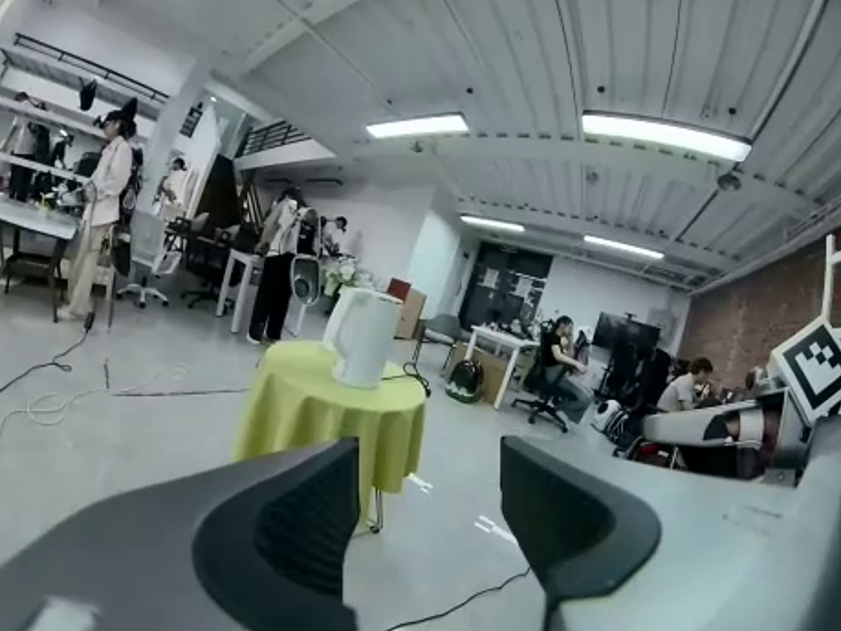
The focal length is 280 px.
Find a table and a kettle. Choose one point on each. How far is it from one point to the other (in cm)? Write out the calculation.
Table: pixel (328, 411), depth ≈ 57.7 cm
Kettle: pixel (363, 336), depth ≈ 68.5 cm
Offset across the image ≈ 17.1 cm
Depth offset = 68.5 - 57.7 = 10.8 cm
Straight-line distance = √(offset across the image² + depth offset²) = √(17.1² + 10.8²) = 20.2 cm
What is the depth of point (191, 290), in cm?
276.4
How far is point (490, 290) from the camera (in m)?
5.193
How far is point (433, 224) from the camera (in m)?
4.626
